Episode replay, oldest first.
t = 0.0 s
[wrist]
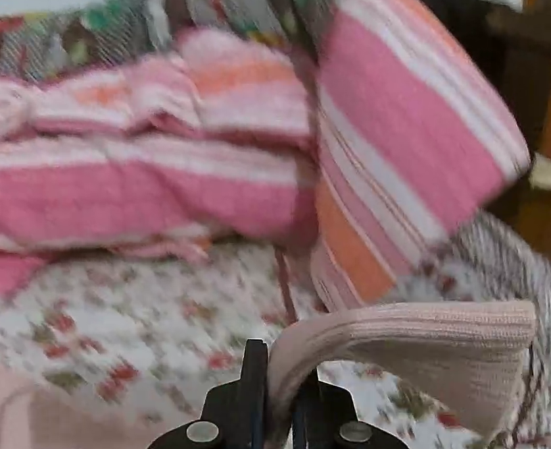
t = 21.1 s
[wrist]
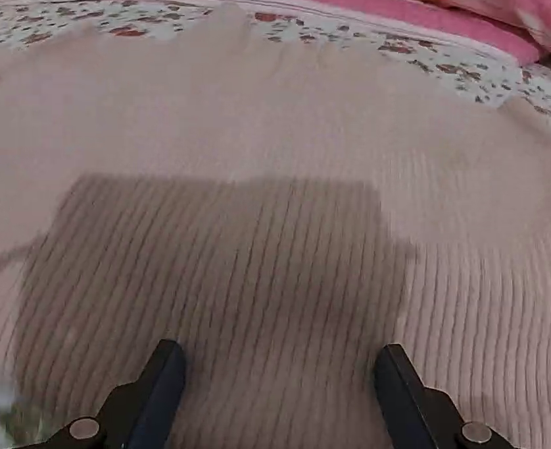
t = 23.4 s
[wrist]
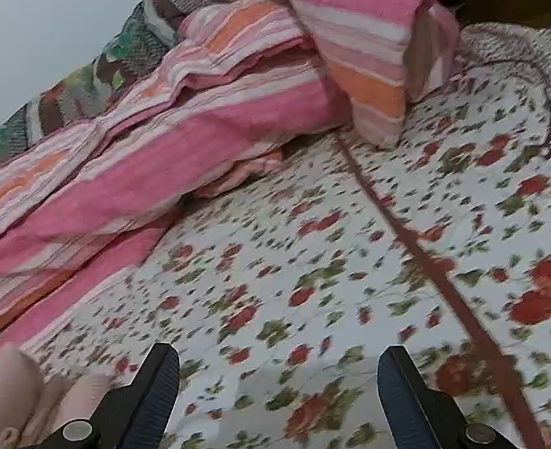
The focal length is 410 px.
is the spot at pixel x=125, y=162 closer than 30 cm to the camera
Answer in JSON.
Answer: {"answer": false}
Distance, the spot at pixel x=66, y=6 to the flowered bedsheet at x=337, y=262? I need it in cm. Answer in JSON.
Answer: {"answer_cm": 67.7}
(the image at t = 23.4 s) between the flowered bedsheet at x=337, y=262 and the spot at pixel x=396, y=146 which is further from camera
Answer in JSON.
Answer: {"answer": "spot at pixel x=396, y=146"}
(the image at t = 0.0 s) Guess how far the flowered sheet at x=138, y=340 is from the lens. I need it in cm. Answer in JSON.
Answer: {"answer_cm": 30.2}
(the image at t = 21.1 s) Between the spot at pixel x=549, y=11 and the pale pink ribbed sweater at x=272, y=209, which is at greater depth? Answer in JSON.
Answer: {"answer": "spot at pixel x=549, y=11"}
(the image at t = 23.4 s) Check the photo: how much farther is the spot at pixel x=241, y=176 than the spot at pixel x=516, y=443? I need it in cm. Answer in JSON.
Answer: {"answer_cm": 39.0}
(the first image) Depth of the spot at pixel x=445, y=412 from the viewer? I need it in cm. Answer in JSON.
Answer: {"answer_cm": 24.2}
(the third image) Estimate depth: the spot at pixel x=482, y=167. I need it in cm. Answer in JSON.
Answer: {"answer_cm": 26.3}
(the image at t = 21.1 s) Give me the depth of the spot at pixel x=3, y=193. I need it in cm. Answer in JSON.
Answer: {"answer_cm": 15.5}
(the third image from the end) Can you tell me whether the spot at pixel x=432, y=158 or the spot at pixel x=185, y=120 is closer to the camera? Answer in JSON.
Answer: {"answer": "spot at pixel x=432, y=158"}
